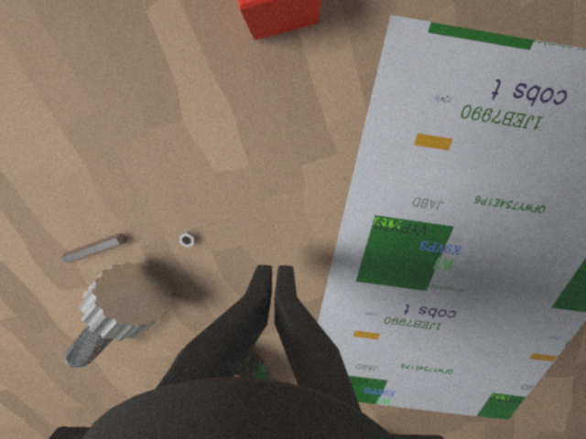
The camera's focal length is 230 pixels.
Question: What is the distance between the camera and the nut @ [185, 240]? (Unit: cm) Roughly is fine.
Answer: Roughly 16cm from the viewpoint.

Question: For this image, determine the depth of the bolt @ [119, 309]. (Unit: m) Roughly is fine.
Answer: The depth is 0.14m.

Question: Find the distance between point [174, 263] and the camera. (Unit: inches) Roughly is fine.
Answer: Maybe 7in.

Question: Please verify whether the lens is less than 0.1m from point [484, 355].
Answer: no

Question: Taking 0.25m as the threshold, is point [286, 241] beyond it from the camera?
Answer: no

